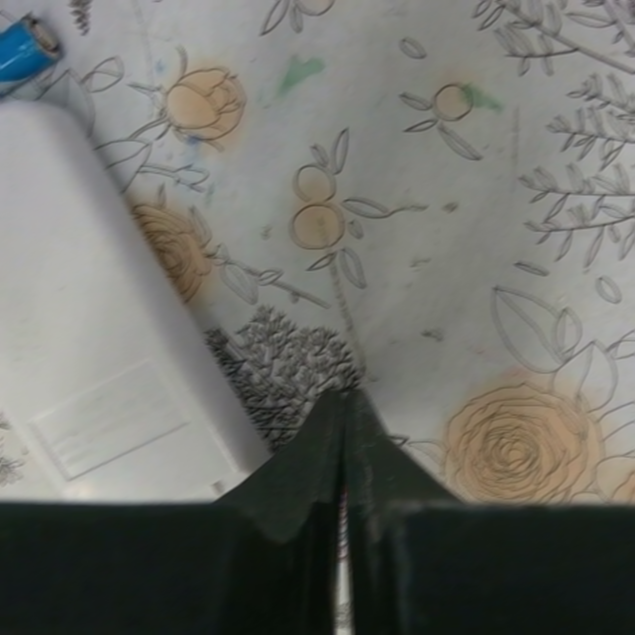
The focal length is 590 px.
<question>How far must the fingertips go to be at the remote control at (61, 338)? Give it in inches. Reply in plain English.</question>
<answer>Straight-line range from the fingertips to the remote control at (61, 338): 2.7 inches.</answer>
